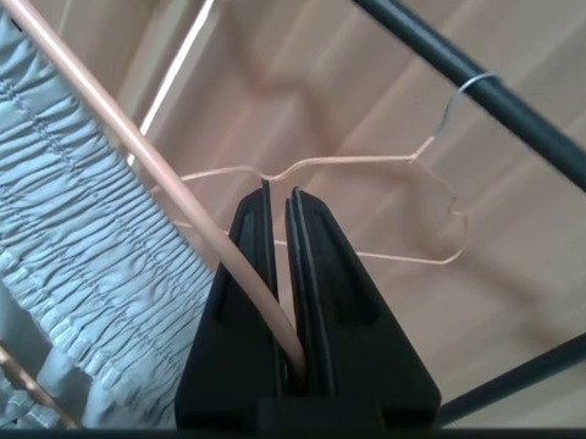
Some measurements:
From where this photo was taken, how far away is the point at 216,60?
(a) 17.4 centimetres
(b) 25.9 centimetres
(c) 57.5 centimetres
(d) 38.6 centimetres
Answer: (c)
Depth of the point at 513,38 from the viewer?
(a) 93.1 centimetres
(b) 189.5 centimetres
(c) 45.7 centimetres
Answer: (c)
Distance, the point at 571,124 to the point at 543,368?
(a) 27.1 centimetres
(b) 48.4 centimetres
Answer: (a)
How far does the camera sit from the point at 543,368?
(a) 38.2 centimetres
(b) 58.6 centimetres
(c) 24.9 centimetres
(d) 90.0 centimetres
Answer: (a)
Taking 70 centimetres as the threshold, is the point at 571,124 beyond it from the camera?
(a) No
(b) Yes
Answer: (a)
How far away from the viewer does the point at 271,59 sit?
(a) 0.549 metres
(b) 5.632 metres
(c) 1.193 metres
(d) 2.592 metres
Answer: (a)
